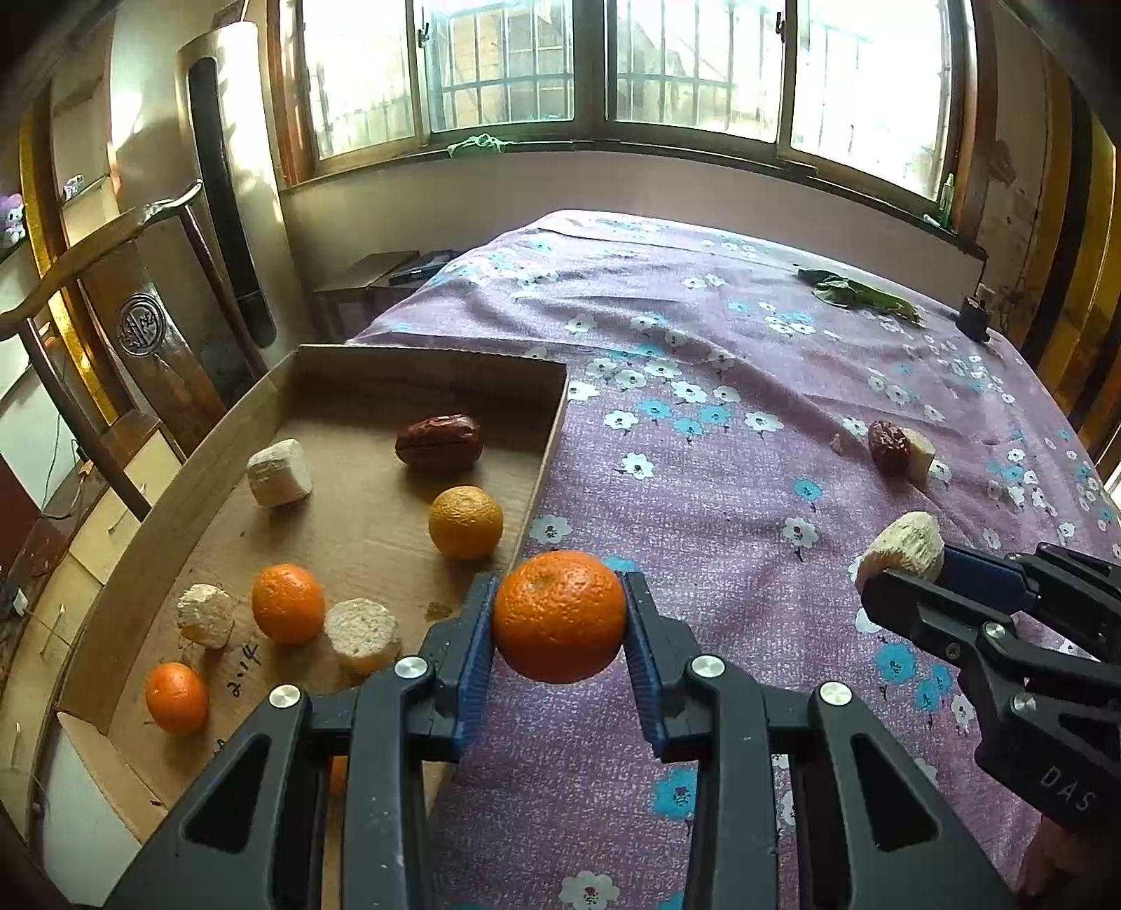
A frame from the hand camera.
the white chunk near (278, 472) camera distance:
7 inches
the cardboard tray distance from viewpoint:
8 inches
